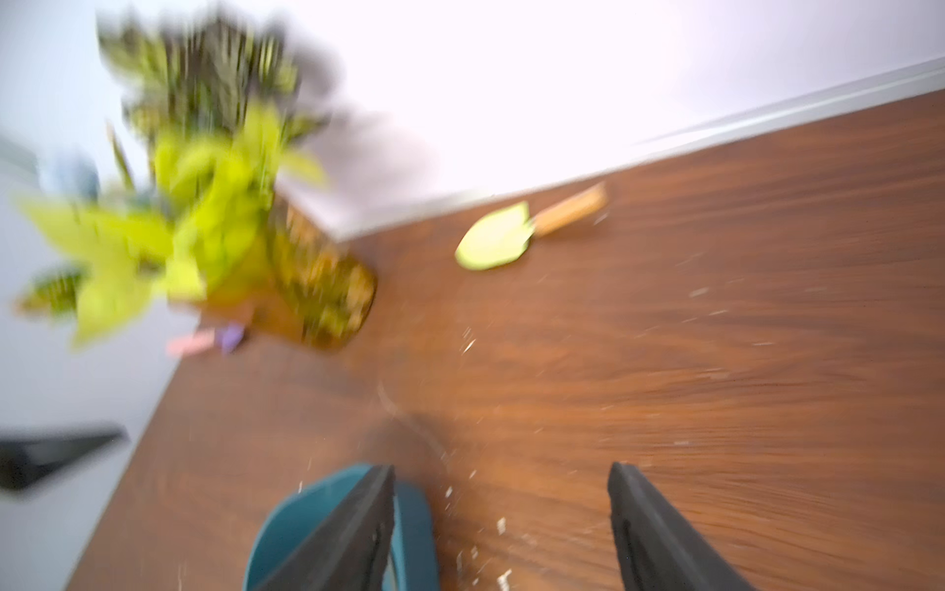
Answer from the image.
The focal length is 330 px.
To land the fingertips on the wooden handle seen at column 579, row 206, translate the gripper 101 millimeters right, 9 millimeters up and 304 millimeters forward.
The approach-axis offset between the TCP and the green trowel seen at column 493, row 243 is 346 millimeters.
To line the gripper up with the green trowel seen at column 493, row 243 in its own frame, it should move 10 millimeters right and 44 millimeters down.
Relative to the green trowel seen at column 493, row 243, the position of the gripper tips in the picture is lower.
